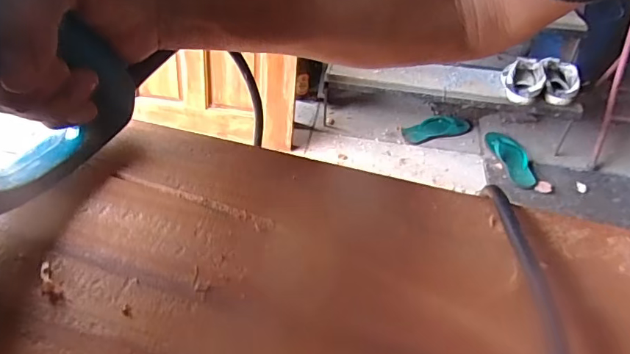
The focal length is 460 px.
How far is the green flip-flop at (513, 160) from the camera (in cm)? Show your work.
Endpoints: (491, 131), (533, 189)
Physical size: about 24.8 cm
Apparent size = sqrt((533 - 491)^2 + (189 - 131)^2) = 72 px
Depth = focal length * physical size / apparent size = 460 * 24.8 / 72 = 158.4 cm
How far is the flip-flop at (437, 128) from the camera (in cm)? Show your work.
Endpoints: (402, 136), (471, 121)
Physical size: about 26.6 cm
Apparent size = sqrt((471 - 402)^2 + (136 - 121)^2) = 71 px
Depth = focal length * physical size / apparent size = 460 * 26.6 / 71 = 172.3 cm
